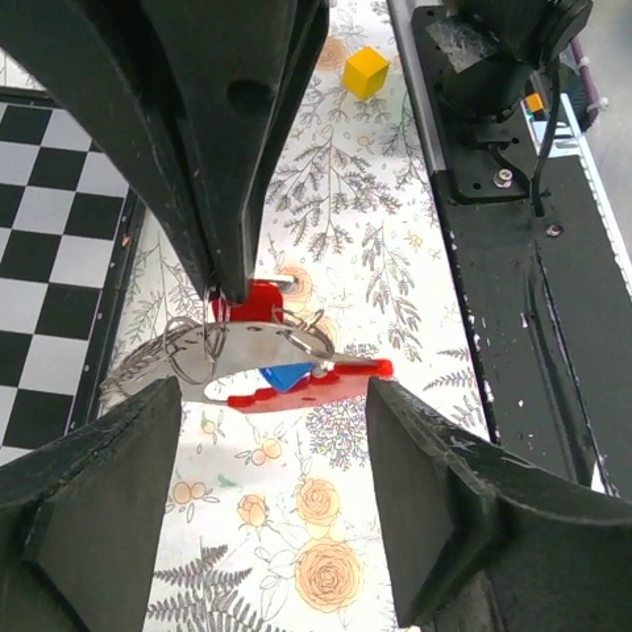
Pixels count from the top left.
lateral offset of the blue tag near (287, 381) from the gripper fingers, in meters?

0.006 metres to the right

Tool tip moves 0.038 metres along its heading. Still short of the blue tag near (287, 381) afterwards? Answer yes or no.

No

